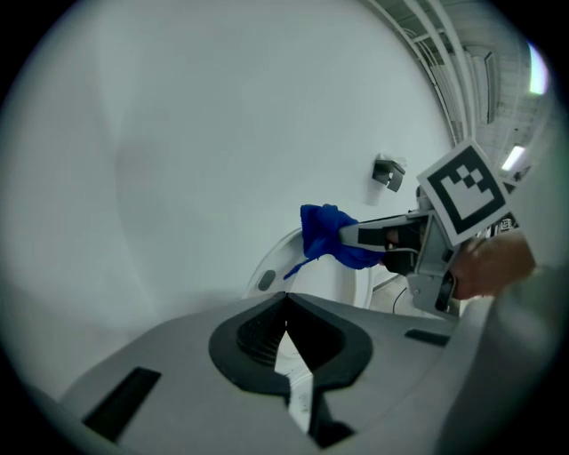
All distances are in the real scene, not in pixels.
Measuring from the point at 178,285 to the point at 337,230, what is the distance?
597mm

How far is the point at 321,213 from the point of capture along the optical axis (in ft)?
0.618

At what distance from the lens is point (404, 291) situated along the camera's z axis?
89.0 cm

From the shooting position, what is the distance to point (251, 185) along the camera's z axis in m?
0.418

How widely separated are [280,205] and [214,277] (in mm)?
380

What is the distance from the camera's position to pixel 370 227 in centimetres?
14.0

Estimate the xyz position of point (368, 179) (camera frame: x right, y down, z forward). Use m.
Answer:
(0.430, -0.244, 0.605)

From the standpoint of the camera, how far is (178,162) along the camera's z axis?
0.307m

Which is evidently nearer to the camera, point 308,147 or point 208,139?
point 208,139

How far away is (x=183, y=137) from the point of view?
287mm

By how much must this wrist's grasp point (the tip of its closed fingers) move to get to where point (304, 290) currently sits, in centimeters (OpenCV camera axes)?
(3.2, 7.6, 14.9)

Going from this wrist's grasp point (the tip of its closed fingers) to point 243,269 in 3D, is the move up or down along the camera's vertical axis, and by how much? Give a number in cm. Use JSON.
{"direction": "down", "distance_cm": 11.7}

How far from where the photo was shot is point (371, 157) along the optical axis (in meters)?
0.564

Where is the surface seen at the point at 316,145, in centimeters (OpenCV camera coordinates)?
(12.0, -30.6, 44.8)

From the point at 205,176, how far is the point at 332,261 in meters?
0.416

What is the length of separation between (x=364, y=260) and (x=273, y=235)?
0.380 meters

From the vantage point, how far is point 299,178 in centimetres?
47.2

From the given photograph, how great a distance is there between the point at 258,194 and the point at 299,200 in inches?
6.22

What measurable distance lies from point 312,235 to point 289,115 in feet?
1.410

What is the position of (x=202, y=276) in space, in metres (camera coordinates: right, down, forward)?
(-0.318, 0.192, 0.454)

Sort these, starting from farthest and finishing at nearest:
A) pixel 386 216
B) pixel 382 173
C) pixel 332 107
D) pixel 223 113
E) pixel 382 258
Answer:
pixel 386 216 → pixel 382 173 → pixel 332 107 → pixel 223 113 → pixel 382 258

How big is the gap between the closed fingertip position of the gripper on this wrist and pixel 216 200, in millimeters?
386

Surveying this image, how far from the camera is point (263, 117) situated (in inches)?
13.83

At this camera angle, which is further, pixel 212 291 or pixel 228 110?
pixel 212 291

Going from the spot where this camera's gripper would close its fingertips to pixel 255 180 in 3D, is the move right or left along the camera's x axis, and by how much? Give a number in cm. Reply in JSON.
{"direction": "left", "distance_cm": 10.3}

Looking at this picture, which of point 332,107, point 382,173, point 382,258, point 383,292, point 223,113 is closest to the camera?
point 382,258

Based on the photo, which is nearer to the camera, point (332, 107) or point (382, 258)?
point (382, 258)
